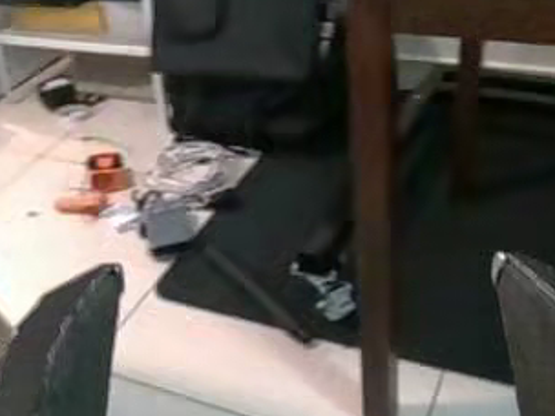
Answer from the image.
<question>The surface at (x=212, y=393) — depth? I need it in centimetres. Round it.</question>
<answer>roughly 105 cm</answer>
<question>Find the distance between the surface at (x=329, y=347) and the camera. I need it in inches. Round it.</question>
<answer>roughly 44 in</answer>
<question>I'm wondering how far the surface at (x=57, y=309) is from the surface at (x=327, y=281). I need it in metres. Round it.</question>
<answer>roughly 1.06 m</answer>
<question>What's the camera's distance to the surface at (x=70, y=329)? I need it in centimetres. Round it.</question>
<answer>roughly 9 cm</answer>
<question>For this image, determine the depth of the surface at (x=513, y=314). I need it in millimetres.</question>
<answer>roughly 106 mm</answer>
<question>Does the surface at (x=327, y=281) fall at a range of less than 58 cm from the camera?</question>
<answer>no</answer>
